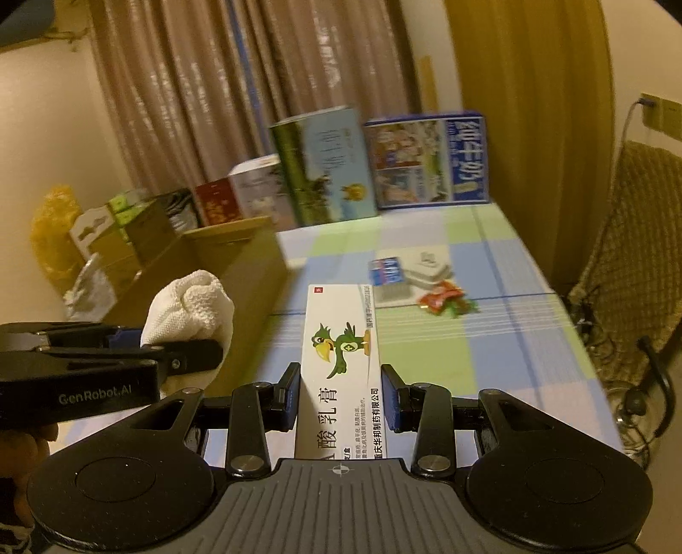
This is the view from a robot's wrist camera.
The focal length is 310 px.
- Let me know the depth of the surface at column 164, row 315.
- around 6.1 inches
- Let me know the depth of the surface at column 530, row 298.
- around 17.2 inches
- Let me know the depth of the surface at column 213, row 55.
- around 48.7 inches
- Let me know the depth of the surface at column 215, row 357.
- around 6.7 inches
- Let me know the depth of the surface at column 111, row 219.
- around 54.7 inches
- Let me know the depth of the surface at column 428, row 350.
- around 16.2 inches
